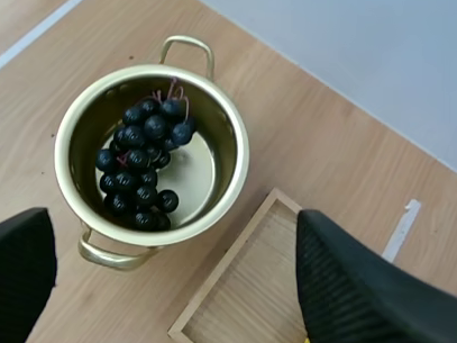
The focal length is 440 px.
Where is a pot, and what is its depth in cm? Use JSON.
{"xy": [207, 171], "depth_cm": 43.2}
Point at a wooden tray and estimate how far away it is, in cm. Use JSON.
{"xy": [239, 324], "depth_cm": 37.7}
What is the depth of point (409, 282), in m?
0.075
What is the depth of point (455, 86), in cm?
38.8
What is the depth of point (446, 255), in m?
0.431
